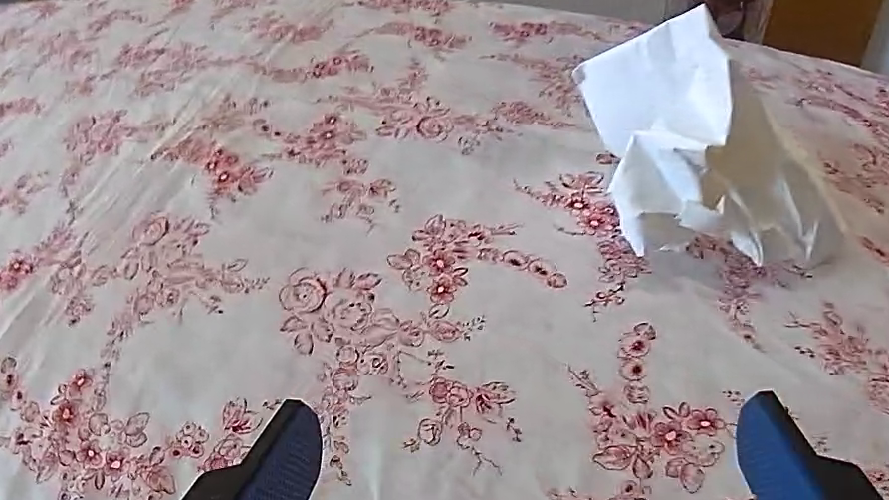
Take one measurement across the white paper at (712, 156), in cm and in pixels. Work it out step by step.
Physical span ≈ 6.3 cm
Edges: (614, 204), (776, 126)
Span in pixels = √((776 - 614)² + (204 - 126)²) = 180 px
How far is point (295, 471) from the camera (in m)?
0.097
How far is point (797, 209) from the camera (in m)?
0.210
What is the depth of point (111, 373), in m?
0.165
